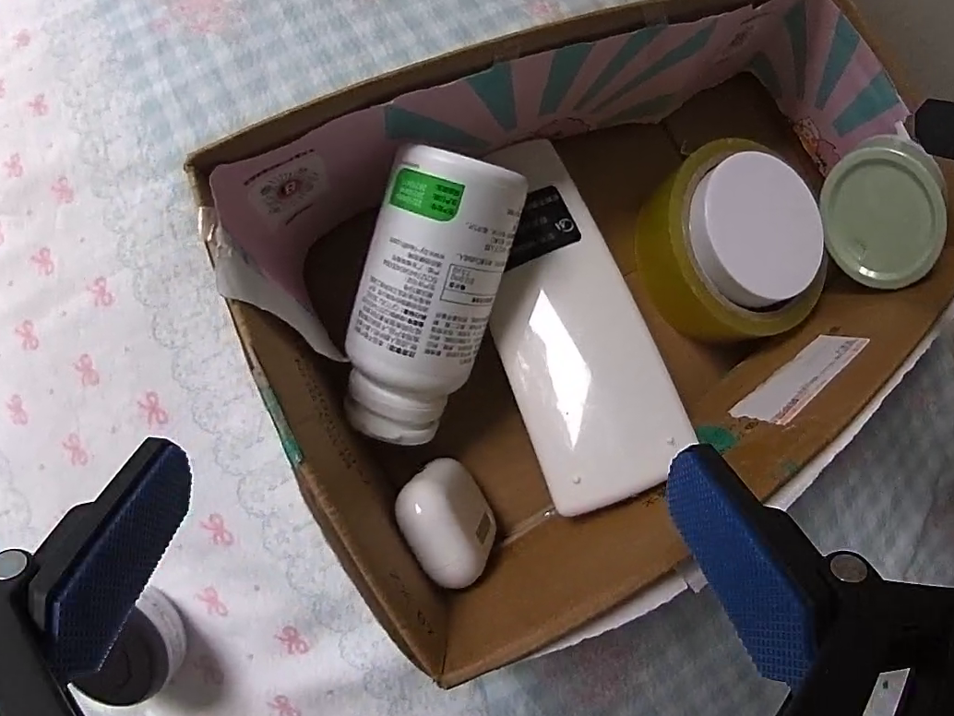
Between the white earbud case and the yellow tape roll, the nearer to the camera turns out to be the white earbud case.
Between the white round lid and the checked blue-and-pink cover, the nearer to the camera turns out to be the white round lid.
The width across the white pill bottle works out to 4.9 centimetres.
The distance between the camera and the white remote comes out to 21.1 centimetres.
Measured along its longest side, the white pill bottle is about 10.6 centimetres.
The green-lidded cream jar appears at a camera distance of 21.1 centimetres.
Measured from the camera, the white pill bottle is 19.5 centimetres away.
